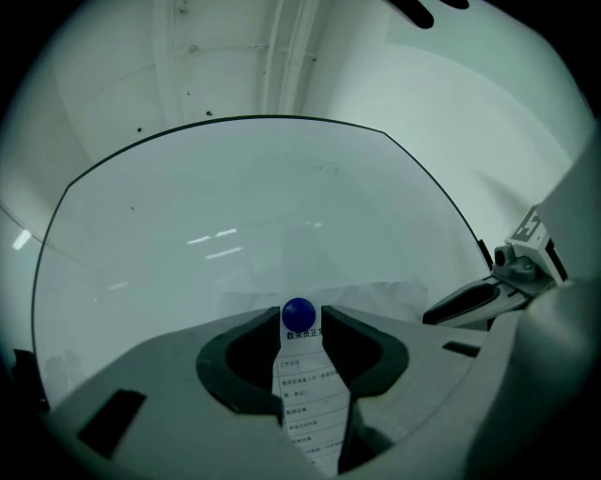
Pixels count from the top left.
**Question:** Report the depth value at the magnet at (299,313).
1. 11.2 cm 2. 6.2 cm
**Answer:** 1.

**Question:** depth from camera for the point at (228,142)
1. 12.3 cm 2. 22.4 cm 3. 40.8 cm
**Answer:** 2.

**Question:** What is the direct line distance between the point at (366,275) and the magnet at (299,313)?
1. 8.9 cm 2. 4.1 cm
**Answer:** 1.

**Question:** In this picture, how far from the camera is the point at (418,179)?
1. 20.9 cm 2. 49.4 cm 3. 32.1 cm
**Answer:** 3.

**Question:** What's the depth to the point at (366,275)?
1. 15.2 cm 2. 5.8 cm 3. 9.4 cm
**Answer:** 1.

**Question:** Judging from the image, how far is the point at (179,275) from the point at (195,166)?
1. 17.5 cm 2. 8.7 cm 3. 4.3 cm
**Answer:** 1.

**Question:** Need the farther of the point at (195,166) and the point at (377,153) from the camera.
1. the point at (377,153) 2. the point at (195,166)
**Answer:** 1.

